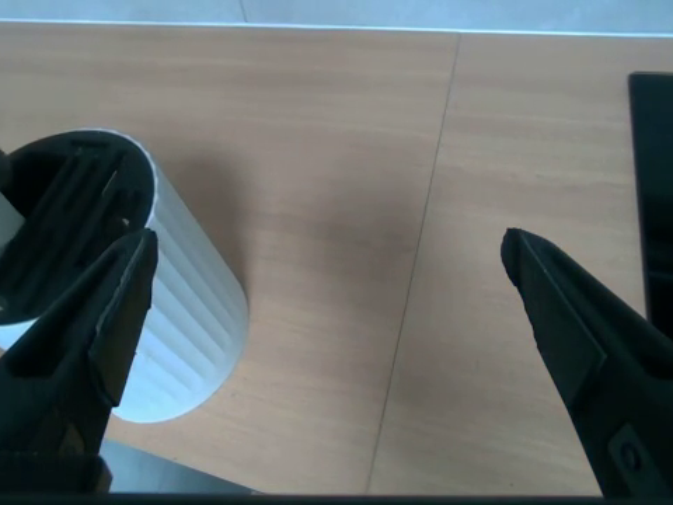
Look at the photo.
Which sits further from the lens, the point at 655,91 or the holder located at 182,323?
point at 655,91

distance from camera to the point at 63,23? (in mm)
741

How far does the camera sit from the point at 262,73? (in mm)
614

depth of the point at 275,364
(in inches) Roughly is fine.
16

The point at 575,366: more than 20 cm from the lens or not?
No.

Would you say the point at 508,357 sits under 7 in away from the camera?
No.

